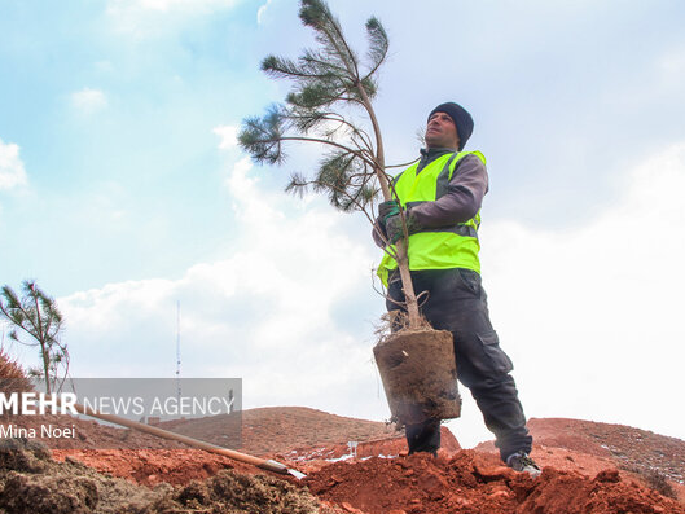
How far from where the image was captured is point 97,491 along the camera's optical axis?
8.38 feet

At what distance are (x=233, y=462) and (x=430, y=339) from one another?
148 centimetres

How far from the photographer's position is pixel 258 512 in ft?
7.63

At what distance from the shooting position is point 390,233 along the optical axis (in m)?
3.93

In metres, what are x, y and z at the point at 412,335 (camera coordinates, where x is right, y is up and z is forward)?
(0.39, -0.44, 3.40)

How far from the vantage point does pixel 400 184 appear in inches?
169

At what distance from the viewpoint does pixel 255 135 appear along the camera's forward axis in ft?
17.6

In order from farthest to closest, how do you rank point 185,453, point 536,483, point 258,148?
point 258,148, point 185,453, point 536,483

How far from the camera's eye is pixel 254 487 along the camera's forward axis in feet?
8.01

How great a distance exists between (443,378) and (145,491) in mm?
1608

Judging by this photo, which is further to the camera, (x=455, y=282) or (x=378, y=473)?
(x=455, y=282)

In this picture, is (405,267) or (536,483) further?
(405,267)

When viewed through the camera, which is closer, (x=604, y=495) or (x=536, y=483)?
(x=604, y=495)

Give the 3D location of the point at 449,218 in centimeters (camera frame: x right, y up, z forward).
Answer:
(64, 23, 367)

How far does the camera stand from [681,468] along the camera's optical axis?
6483mm

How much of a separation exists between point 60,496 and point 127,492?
0.62 metres

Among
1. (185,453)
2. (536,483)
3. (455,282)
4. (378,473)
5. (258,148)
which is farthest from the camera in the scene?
(258,148)

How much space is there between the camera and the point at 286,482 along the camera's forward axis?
283cm

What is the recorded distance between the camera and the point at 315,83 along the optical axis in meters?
5.35

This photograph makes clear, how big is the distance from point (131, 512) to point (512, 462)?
2.06 m

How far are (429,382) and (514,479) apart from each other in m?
0.74

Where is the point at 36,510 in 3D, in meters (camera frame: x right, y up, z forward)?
(-1.06, -0.88, 2.15)

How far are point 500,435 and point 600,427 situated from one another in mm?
5183
